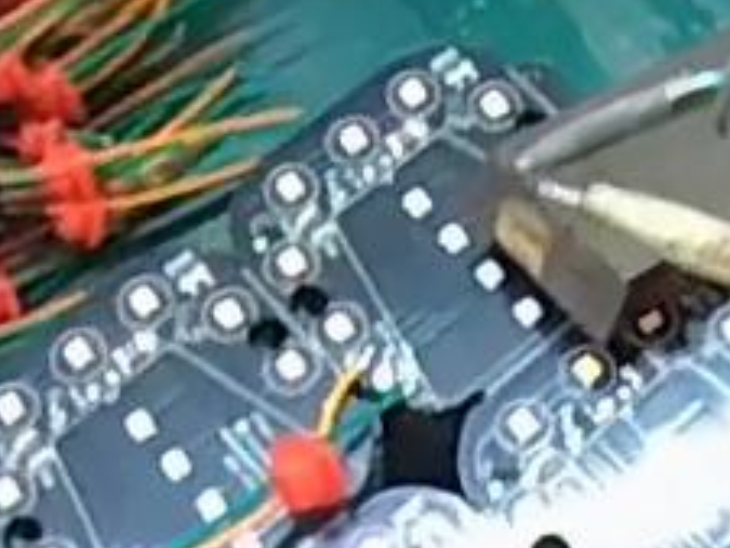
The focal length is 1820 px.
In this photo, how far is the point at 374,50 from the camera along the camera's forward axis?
37.2 centimetres

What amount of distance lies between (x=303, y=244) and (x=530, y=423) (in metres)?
0.046

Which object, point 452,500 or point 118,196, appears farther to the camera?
point 118,196

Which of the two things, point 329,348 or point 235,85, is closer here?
point 329,348

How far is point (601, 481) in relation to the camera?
0.856ft

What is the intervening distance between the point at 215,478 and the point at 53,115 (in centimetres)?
10.2

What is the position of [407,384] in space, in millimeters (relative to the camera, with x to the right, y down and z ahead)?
(6, 16, 271)

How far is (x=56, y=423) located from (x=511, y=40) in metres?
0.139

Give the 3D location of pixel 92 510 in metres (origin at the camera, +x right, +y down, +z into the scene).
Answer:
(-0.040, 0.035, 0.269)

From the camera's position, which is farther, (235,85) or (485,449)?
(235,85)

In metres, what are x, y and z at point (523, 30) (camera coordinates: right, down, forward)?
(0.032, -0.049, 0.369)

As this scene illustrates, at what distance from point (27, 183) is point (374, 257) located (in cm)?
9.1

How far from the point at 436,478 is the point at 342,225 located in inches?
1.74

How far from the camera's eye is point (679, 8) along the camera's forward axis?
0.367 meters

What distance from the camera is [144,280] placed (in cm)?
28.3

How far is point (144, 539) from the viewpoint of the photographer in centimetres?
26.6

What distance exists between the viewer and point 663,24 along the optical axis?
364 mm

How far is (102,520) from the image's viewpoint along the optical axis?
269mm

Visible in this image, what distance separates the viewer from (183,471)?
0.269m

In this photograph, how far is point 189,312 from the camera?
280 millimetres
